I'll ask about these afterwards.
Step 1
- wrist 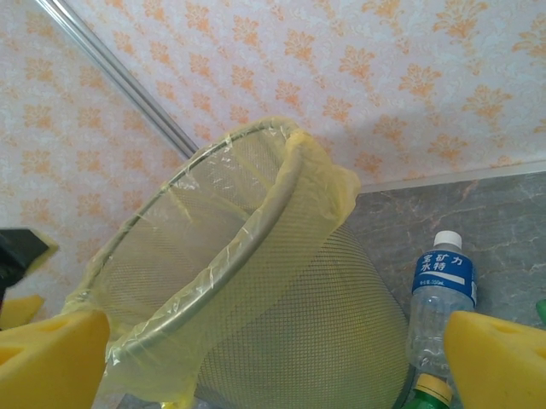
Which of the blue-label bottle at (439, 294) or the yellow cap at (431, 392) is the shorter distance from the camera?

yellow cap

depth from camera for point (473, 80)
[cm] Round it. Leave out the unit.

44

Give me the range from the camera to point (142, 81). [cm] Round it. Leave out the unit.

76

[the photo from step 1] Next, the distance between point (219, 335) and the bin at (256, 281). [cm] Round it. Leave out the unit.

4

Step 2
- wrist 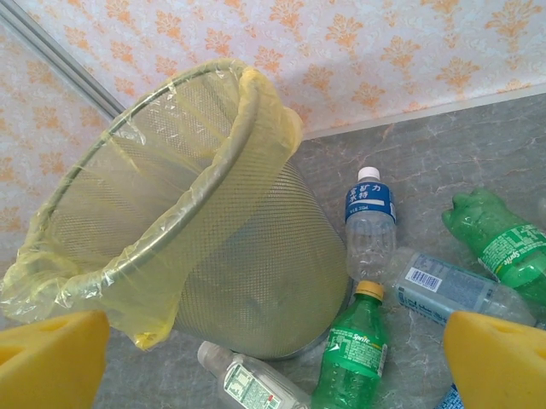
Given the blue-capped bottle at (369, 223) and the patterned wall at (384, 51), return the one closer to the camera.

blue-capped bottle

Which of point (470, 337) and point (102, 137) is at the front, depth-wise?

point (470, 337)

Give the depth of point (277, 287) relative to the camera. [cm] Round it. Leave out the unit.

31

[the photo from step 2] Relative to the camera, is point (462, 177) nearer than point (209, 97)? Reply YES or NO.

NO.

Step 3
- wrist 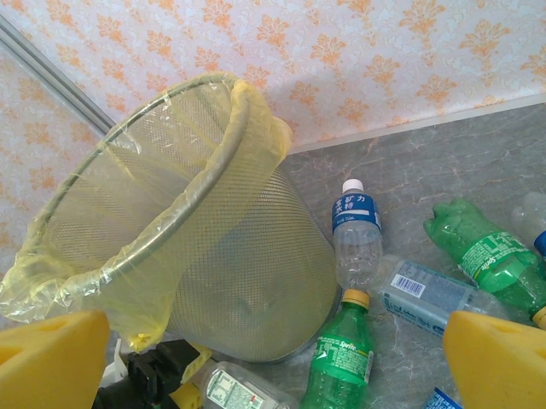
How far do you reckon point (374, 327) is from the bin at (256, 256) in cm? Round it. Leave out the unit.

20

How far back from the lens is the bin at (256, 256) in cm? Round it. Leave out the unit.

29

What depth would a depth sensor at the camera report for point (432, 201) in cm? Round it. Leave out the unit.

46

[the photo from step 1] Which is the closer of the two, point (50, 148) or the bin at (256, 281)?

bin at (256, 281)

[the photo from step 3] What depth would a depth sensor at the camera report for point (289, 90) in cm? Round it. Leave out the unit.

62

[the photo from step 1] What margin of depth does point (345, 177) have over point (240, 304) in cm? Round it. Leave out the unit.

9

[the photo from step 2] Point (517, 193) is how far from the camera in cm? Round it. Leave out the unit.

40

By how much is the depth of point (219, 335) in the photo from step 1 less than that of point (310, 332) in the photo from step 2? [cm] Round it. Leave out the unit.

18

